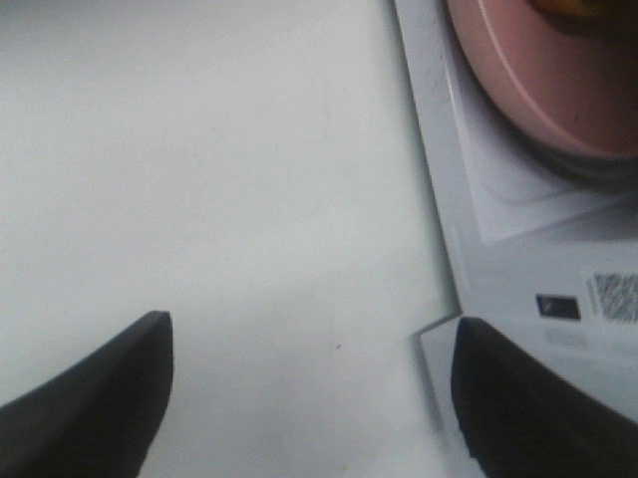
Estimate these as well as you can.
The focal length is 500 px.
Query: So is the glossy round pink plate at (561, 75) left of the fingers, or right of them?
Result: Right for the glossy round pink plate at (561, 75).
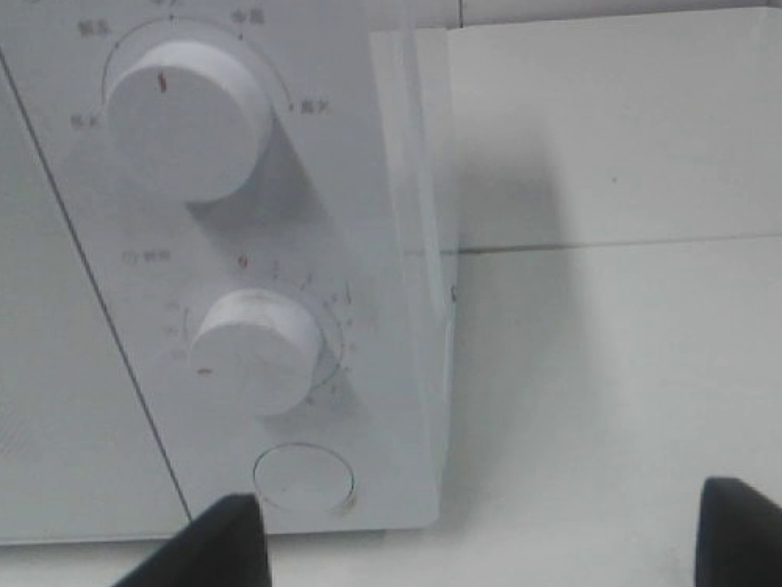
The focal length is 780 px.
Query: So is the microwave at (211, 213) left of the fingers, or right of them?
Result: Left for the microwave at (211, 213).
